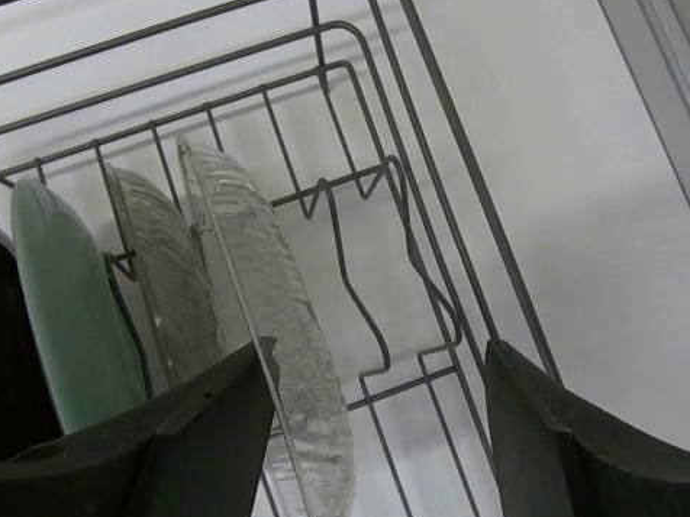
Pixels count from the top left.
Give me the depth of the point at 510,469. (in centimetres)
11.2
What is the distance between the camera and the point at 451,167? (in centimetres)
31.2
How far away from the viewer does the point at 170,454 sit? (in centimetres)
8.6
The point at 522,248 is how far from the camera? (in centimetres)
30.5
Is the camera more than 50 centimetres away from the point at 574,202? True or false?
false
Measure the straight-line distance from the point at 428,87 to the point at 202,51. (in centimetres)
12.9
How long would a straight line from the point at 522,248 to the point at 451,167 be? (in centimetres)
5.9
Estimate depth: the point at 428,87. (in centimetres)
32.0
